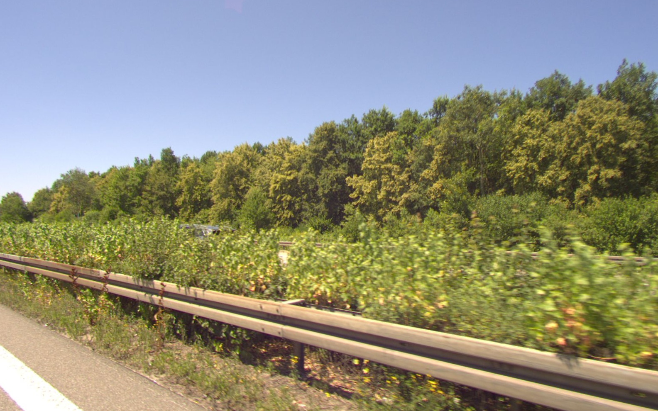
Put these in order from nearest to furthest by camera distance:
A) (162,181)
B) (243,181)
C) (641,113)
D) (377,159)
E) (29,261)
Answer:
1. (29,261)
2. (641,113)
3. (377,159)
4. (243,181)
5. (162,181)

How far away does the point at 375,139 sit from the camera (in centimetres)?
4885

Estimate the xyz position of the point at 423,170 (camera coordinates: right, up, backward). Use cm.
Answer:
(954, 348, -4234)

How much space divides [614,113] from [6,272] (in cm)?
3881

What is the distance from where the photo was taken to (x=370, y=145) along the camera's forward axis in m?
46.2

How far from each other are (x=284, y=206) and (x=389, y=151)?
1438cm

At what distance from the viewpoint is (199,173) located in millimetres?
68395

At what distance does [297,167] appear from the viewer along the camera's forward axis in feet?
172

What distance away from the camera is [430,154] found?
41593 millimetres

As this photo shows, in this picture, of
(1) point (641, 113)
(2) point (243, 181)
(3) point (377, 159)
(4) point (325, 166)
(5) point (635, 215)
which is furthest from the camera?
(2) point (243, 181)

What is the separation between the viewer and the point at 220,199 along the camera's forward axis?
195 feet

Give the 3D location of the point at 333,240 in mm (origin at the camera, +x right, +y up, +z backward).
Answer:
(52, -451, -5456)

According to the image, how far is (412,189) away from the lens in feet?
136

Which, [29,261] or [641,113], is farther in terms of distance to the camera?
[641,113]

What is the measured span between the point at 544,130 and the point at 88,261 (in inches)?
1473

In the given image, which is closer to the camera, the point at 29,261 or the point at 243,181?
the point at 29,261

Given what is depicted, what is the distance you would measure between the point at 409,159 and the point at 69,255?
37340 millimetres

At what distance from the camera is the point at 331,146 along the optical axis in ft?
168

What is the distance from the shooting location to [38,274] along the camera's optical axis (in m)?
9.57

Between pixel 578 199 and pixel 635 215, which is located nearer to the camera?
pixel 635 215

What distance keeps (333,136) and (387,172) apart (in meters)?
10.4

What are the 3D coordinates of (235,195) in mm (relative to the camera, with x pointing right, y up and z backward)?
(-13607, 1414, -59984)

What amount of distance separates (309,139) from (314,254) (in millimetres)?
56561
